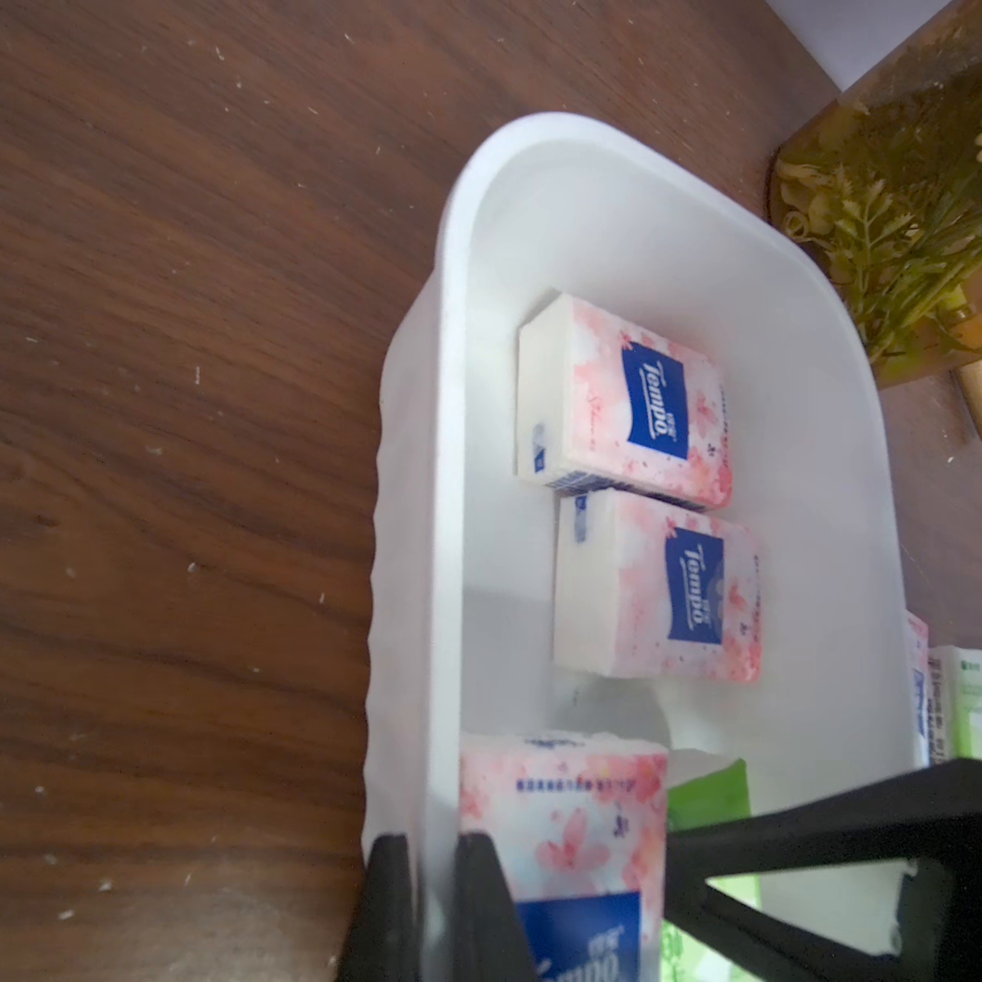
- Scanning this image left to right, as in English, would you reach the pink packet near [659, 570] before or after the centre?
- After.
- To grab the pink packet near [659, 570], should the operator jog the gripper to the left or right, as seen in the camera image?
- Right.
